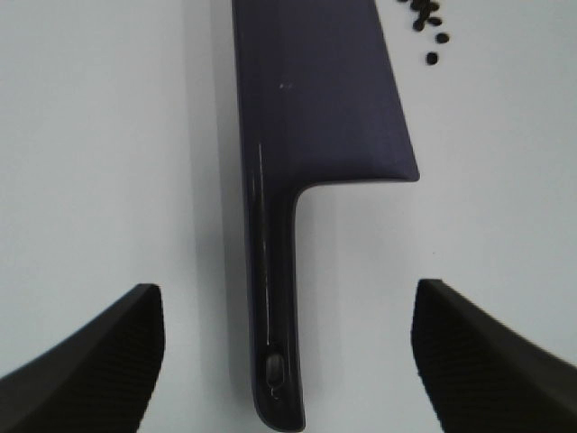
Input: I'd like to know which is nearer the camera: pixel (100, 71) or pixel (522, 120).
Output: pixel (100, 71)
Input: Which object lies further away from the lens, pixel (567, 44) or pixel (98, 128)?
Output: pixel (567, 44)
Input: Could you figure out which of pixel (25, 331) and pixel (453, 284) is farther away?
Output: pixel (453, 284)
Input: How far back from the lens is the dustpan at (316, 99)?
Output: 31.2 centimeters
